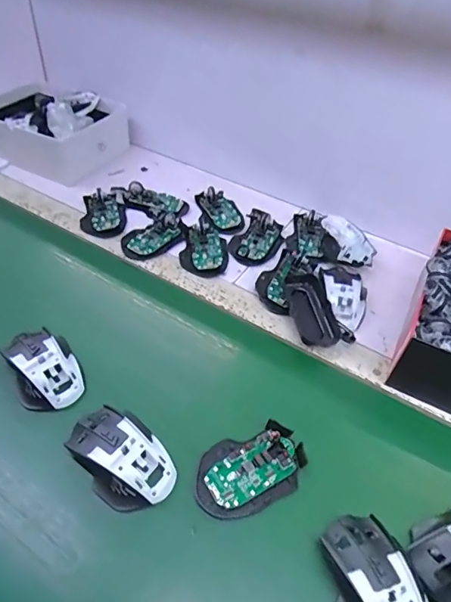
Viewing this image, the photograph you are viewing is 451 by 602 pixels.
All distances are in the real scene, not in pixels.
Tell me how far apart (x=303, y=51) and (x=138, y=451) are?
905mm

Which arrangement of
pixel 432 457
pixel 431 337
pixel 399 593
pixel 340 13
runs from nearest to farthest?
1. pixel 399 593
2. pixel 431 337
3. pixel 432 457
4. pixel 340 13

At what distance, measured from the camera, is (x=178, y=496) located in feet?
1.402

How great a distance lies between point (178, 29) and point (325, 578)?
896 millimetres

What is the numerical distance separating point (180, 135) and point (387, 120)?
18.61 inches

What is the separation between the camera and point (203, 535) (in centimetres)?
41.2

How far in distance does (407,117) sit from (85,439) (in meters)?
0.957

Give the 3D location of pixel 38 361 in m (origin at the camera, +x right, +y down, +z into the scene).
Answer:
(-0.207, 0.067, 0.480)

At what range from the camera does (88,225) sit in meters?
0.703

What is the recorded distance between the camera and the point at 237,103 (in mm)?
979

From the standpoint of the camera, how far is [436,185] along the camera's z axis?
3.329 feet

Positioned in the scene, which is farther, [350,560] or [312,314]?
[312,314]

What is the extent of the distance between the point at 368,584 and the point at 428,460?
264 mm

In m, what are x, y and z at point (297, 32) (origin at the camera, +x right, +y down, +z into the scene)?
(0.150, -0.569, 0.938)

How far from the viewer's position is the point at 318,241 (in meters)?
0.718

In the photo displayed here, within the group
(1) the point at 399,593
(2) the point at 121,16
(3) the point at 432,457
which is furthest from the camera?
(2) the point at 121,16

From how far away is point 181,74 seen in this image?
2.960ft

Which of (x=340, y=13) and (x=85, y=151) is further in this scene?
(x=340, y=13)

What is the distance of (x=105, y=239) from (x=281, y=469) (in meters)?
0.433

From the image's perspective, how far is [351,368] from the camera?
555 mm

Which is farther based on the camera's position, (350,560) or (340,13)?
(340,13)

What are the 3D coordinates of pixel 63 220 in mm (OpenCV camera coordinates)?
(-264, -132, 708)

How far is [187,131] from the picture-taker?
0.969 m
